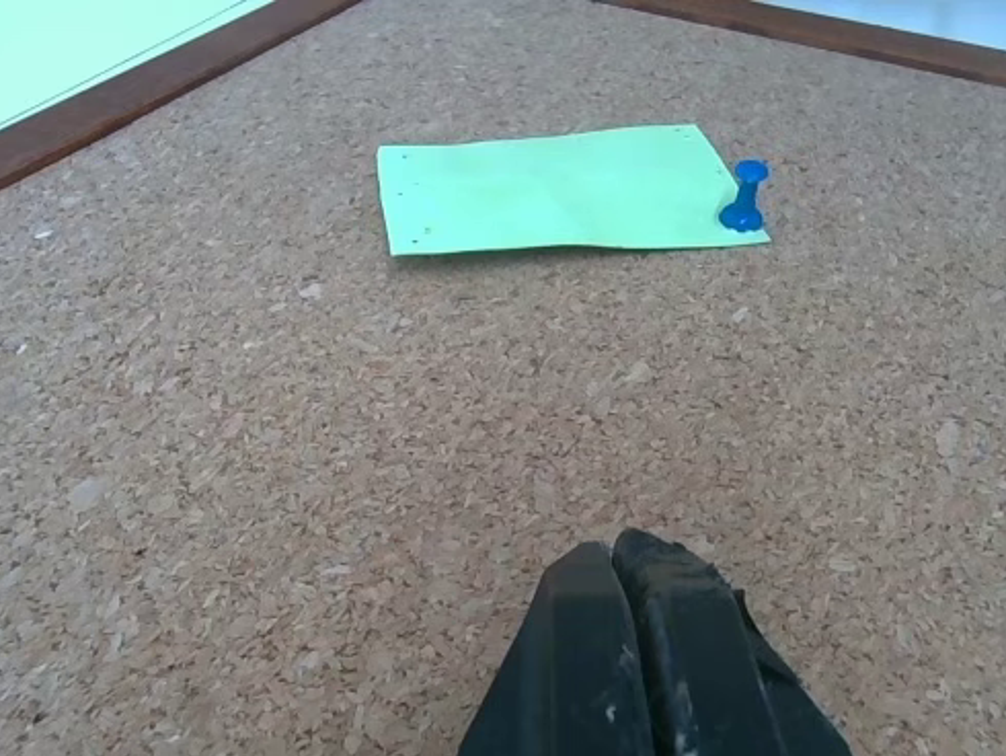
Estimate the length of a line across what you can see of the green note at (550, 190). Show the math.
Actual size: about 7.6 cm
Opposite edges: (381, 196), (763, 184)
Size in pixels = sqrt((763 - 381)^2 + (196 - 184)^2) = 382 px
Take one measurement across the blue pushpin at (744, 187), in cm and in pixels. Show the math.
Actual size: about 1.3 cm
Opposite edges: (740, 230), (748, 161)
Size in pixels = sqrt((748 - 740)^2 + (230 - 161)^2) = 69 px
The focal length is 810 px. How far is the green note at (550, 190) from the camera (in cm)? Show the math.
Distance = focal length * actual size / size in pixels = 810 * 7.6 / 382 = 16.1 cm
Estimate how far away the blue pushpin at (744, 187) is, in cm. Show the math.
Distance = focal length * actual size / size in pixels = 810 * 1.3 / 69 = 15.3 cm
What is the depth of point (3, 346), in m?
0.133
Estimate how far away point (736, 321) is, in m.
0.142
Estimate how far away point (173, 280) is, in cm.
14.6
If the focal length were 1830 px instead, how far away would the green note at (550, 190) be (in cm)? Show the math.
Distance = focal length * actual size / size in pixels = 1830 * 7.6 / 382 = 36.4 cm
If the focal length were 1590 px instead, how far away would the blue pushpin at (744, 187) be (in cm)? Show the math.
Distance = focal length * actual size / size in pixels = 1590 * 1.3 / 69 = 30.0 cm
